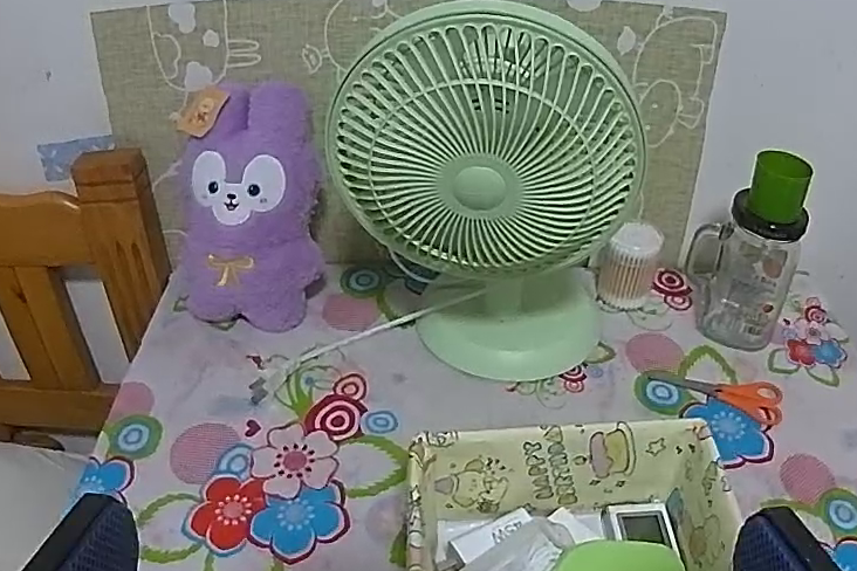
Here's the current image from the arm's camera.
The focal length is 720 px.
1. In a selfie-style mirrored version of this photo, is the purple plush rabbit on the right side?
yes
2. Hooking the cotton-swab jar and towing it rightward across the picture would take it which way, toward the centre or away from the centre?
away from the centre
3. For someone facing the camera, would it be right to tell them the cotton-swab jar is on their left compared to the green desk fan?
yes
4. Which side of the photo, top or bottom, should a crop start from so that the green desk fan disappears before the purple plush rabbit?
top
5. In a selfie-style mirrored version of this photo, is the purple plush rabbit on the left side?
no
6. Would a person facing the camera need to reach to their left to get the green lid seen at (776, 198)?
yes
